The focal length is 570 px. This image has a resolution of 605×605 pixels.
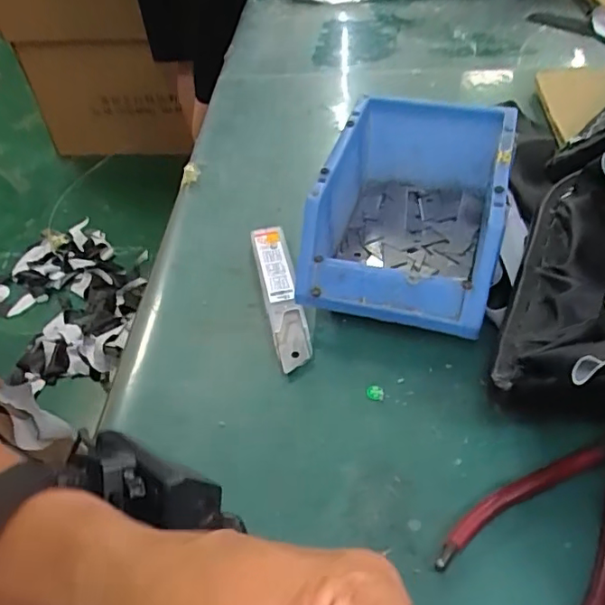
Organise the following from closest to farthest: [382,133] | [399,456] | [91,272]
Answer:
[399,456], [382,133], [91,272]

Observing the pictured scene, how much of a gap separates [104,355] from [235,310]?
86.8cm

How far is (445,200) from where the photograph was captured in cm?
46.2

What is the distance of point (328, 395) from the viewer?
346 mm

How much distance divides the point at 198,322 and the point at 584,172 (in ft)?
0.895

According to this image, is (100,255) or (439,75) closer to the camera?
(439,75)

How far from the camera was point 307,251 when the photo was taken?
0.359 m

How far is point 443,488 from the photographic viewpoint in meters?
0.300

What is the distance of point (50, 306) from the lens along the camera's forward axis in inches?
54.37

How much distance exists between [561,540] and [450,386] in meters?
0.101

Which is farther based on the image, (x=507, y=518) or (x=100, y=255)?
(x=100, y=255)

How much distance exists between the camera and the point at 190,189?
0.491 meters

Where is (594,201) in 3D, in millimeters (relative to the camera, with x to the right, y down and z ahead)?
(181, -62, 351)

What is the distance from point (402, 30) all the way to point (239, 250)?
431 mm

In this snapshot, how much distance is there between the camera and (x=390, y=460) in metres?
0.313

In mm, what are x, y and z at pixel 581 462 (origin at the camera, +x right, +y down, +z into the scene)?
(144, 83, 293)

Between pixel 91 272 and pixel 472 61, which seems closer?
pixel 472 61

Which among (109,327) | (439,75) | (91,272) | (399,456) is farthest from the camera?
(91,272)

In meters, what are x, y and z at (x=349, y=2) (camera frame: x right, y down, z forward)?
(0.066, -0.429, 0.810)

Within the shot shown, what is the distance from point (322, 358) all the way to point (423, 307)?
0.072 m

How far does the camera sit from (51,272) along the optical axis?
1.436 m

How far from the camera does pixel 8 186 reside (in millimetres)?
1765

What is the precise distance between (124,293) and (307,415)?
3.783 ft
